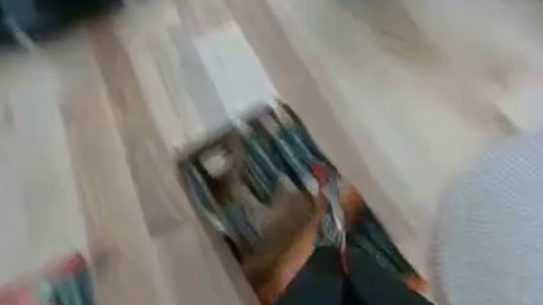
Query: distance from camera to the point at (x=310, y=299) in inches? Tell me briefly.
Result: 3.1 in.
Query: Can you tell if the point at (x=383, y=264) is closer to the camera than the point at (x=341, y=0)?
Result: Yes.
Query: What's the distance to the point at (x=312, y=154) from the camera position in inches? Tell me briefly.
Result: About 11.5 in from the camera.
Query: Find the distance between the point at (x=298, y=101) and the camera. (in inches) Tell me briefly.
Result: Close to 16.1 in.
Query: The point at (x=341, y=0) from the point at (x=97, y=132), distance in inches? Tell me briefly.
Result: They're about 9.5 in apart.
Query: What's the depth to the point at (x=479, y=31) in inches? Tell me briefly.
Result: 16.2 in or so.
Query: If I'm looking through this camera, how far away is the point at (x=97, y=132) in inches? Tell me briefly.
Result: 17.2 in.
